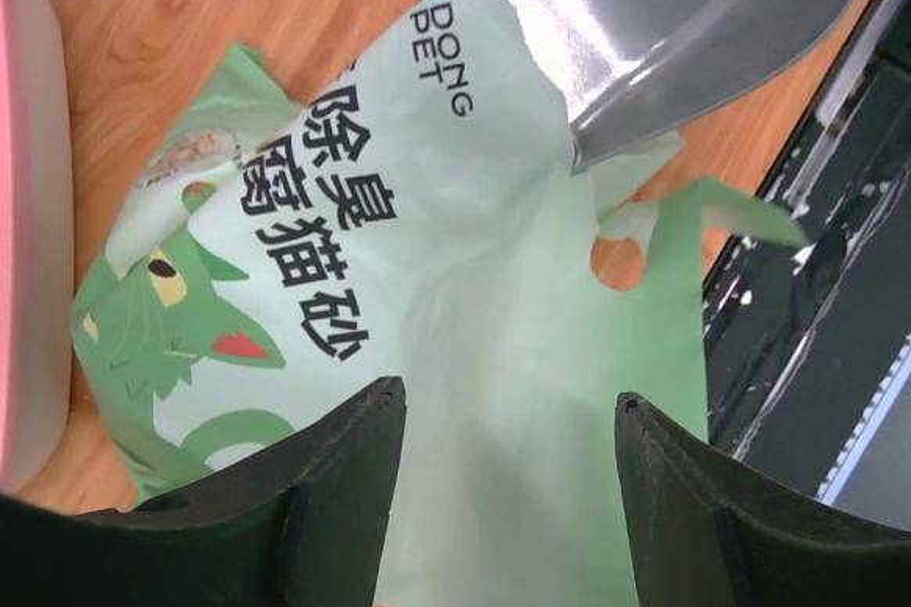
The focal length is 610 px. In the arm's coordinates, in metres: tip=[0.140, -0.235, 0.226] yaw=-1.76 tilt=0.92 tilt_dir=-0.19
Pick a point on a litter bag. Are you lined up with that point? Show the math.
Litter bag: pixel (404, 233)
Spot straight below the gripper: (514, 369)
Error right in the picture ≈ -0.038 m
Error up in the picture ≈ 0.051 m
Picture right, in the arm's axes = (cos(yaw), sin(yaw)) = (cos(-1.76), sin(-1.76)) = (-0.188, -0.982)
Picture up, in the arm's axes = (-sin(yaw), cos(yaw)) = (0.982, -0.188)
Move = error right * picture right + error up * picture up = -0.038 * (-0.188, -0.982) + 0.051 * (0.982, -0.188) = (0.057, 0.028) m
Goal = tip + move = (0.140, -0.235) + (0.057, 0.028) = (0.197, -0.207) m
Distance to move = sqrt(0.057^2 + 0.028^2) = 0.064 m
Lined up (within 0.02 m)? 0.064 >= 0.02, so no
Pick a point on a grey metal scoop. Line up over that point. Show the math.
Grey metal scoop: pixel (651, 33)
Spot straight below the gripper: (514, 369)
Error right in the picture ≈ 0.042 m
Error up in the picture ≈ 0.110 m
Picture right, in the arm's axes = (cos(yaw), sin(yaw)) = (cos(-1.76), sin(-1.76)) = (-0.188, -0.982)
Picture up, in the arm's axes = (-sin(yaw), cos(yaw)) = (0.982, -0.188)
Move = error right * picture right + error up * picture up = 0.042 * (-0.188, -0.982) + 0.110 * (0.982, -0.188) = (0.100, -0.062) m
Goal = tip + move = (0.140, -0.235) + (0.100, -0.062) = (0.240, -0.297) m
Distance to move = sqrt(0.100^2 + (-0.062)^2) = 0.118 m
Lined up before the move (within 0.02 m)? 0.118 >= 0.02, so no
